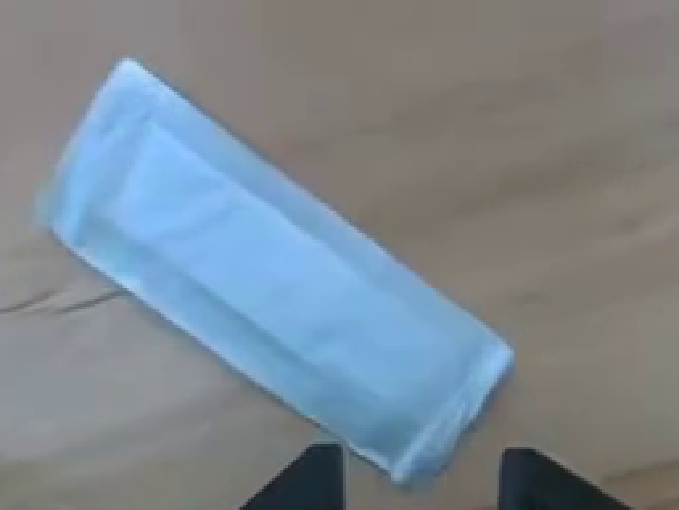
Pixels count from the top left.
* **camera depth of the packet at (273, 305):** 0.16 m
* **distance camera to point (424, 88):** 0.15 m
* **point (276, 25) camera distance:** 0.15 m
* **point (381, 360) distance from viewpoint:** 0.16 m
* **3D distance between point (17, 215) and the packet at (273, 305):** 0.05 m
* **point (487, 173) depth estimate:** 0.15 m
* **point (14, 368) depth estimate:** 0.17 m
